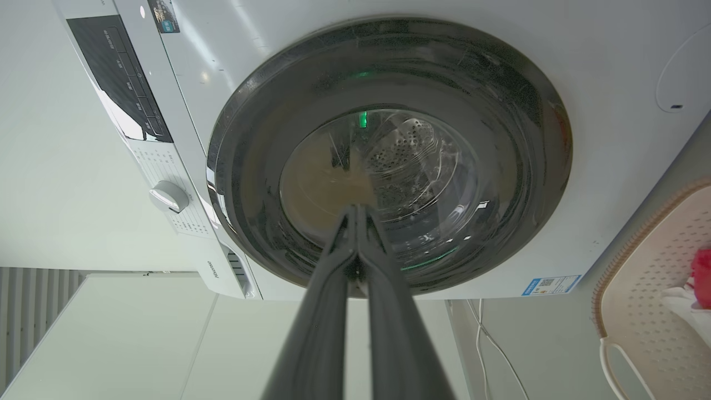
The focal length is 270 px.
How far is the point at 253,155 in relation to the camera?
344mm

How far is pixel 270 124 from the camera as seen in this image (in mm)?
318

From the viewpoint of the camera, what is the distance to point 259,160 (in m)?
0.353

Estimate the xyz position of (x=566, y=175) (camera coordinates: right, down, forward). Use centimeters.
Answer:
(28.9, -3.2, 37.0)

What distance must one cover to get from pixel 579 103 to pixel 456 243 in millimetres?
269

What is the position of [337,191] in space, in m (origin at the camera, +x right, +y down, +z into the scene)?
(-0.028, -0.013, 0.458)

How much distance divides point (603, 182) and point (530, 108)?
24.1 cm

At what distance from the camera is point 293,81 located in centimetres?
28.7

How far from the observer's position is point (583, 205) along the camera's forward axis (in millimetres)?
457

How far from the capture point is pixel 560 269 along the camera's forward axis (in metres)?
0.586

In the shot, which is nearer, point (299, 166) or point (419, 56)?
point (419, 56)

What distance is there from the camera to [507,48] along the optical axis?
27.4 centimetres

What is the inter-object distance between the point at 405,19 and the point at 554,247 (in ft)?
1.687

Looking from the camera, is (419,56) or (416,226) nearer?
(419,56)

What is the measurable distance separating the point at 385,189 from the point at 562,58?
0.921 feet

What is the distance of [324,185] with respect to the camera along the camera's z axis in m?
0.448

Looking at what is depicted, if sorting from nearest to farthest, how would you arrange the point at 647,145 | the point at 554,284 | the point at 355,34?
the point at 355,34 → the point at 647,145 → the point at 554,284

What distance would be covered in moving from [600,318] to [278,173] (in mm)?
541

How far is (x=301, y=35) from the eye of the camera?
275 mm

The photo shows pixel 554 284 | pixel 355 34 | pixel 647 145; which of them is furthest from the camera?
pixel 554 284

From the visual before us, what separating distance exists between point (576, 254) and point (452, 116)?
468 millimetres

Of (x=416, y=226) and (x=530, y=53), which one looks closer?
(x=530, y=53)

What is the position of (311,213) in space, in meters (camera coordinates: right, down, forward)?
(-0.073, 0.025, 0.472)
